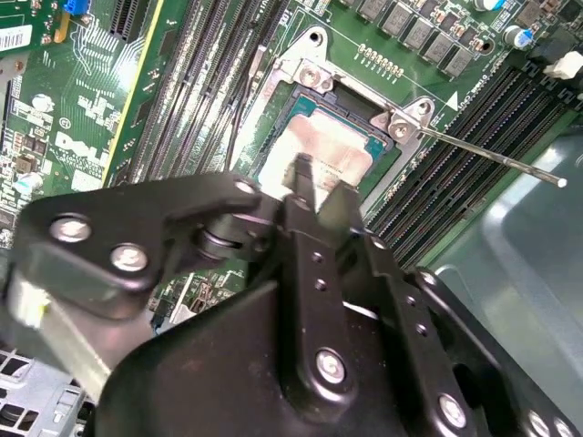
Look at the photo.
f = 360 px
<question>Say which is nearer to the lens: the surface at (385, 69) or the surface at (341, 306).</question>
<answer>the surface at (341, 306)</answer>
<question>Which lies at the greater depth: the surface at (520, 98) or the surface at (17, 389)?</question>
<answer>the surface at (17, 389)</answer>
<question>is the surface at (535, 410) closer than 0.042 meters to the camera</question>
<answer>no</answer>
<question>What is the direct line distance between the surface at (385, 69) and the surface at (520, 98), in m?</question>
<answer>0.059 meters</answer>
